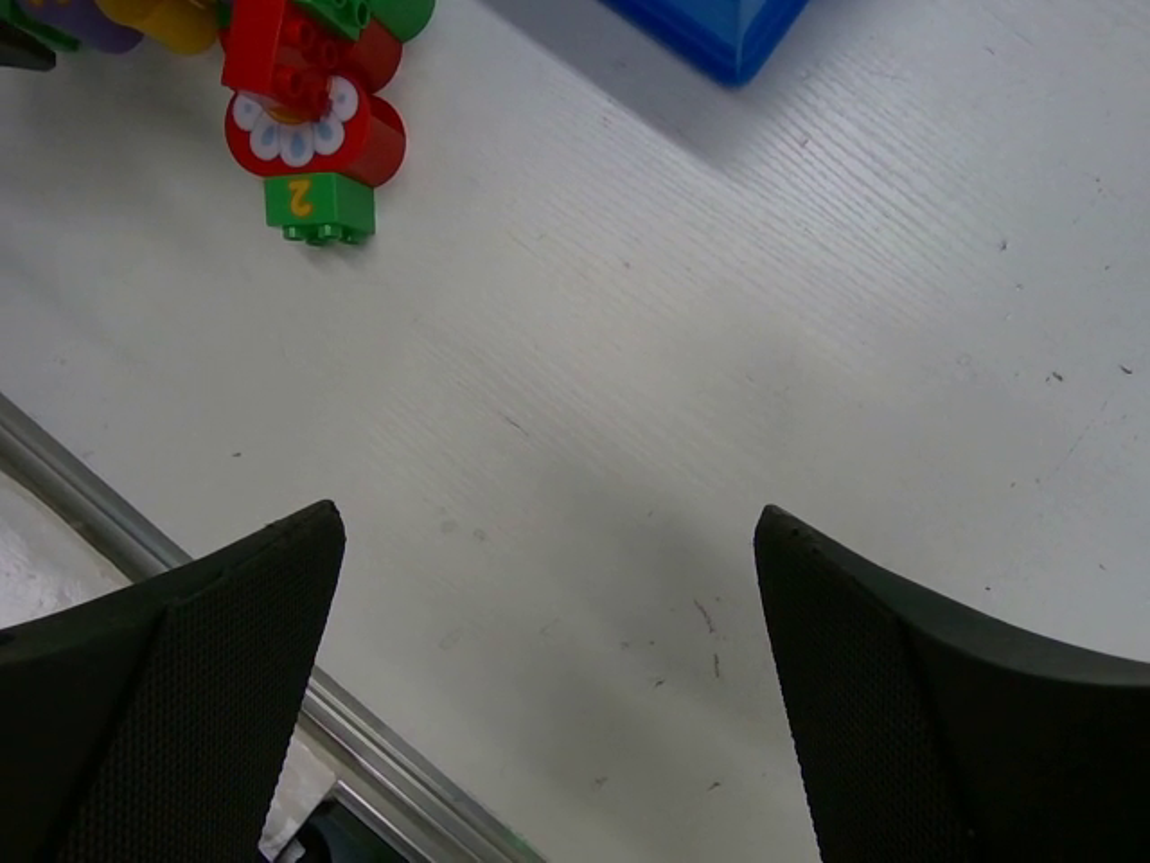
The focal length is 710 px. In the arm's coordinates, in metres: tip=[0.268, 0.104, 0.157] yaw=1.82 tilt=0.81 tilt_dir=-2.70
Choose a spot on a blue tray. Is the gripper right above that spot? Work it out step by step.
Blue tray: at (728, 36)
Spot straight below the gripper: (631, 449)
Error right in the picture ≈ 0.036 m
Error up in the picture ≈ 0.144 m
Picture right, in the arm's axes = (cos(yaw), sin(yaw)) = (cos(1.82), sin(1.82)) = (-0.247, 0.969)
Picture up, in the arm's axes = (-sin(yaw), cos(yaw)) = (-0.969, -0.247)
Move = error right * picture right + error up * picture up = 0.036 * (-0.247, 0.969) + 0.144 * (-0.969, -0.247) = (-0.148, -0.001) m
New position = tip + move = (0.268, 0.104) + (-0.148, -0.001) = (0.120, 0.103) m
Distance to move = sqrt((-0.148)^2 + (-0.001)^2) = 0.148 m
Lined up (within 0.02 m)? 0.148 >= 0.02, so no
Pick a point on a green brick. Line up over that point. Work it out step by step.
Green brick: at (317, 207)
Spot straight below the gripper: (631, 449)
Error right in the picture ≈ -0.119 m
Error up in the picture ≈ 0.094 m
Picture right, in the arm's axes = (cos(yaw), sin(yaw)) = (cos(1.82), sin(1.82)) = (-0.247, 0.969)
Picture up, in the arm's axes = (-sin(yaw), cos(yaw)) = (-0.969, -0.247)
Move = error right * picture right + error up * picture up = -0.119 * (-0.247, 0.969) + 0.094 * (-0.969, -0.247) = (-0.062, -0.139) m
New position = tip + move = (0.268, 0.104) + (-0.062, -0.139) = (0.206, -0.035) m
Distance to move = sqrt((-0.062)^2 + (-0.139)^2) = 0.152 m
Lined up already (within 0.02 m)? 0.152 >= 0.02, so no
